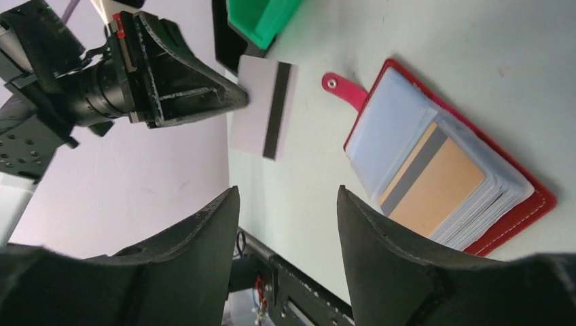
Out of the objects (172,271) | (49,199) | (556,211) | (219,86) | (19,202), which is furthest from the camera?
(49,199)

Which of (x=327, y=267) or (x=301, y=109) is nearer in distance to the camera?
(x=327, y=267)

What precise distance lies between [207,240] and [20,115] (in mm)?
301

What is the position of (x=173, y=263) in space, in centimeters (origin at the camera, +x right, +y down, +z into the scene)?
(-2.6, 2.2, 6.5)

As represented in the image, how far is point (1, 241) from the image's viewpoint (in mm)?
333

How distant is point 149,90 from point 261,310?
0.465 metres

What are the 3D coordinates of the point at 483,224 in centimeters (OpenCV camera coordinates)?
(11.3, 3.6, 17.1)

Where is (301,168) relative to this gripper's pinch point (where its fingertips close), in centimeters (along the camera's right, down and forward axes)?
(1.8, -1.0, 26.5)

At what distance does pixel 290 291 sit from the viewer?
0.463 metres

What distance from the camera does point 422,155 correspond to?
206 mm

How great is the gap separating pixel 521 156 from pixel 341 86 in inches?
6.55

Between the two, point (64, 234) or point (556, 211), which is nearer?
point (556, 211)

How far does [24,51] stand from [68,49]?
0.031m

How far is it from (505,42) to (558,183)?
3.30 inches

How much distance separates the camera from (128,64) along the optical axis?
25.2cm

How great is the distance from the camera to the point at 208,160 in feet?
2.780

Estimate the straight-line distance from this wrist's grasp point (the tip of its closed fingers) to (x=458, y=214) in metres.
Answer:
0.109

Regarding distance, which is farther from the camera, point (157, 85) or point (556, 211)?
point (157, 85)

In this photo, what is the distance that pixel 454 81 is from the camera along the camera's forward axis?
19.8 centimetres

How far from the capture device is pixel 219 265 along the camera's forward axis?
106 millimetres

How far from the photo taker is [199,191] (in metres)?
0.840

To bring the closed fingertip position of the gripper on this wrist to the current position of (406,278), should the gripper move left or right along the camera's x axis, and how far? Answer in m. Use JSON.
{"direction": "right", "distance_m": 0.026}

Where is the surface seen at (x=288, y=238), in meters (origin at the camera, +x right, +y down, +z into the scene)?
(-0.004, 0.121, 0.467)

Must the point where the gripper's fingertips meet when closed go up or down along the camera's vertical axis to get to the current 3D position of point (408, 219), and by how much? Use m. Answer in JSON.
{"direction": "down", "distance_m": 0.024}

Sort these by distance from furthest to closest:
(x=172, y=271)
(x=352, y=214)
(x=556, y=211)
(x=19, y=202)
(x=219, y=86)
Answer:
1. (x=19, y=202)
2. (x=219, y=86)
3. (x=556, y=211)
4. (x=352, y=214)
5. (x=172, y=271)

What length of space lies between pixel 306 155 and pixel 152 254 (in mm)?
335

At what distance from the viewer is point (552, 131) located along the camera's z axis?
150 mm
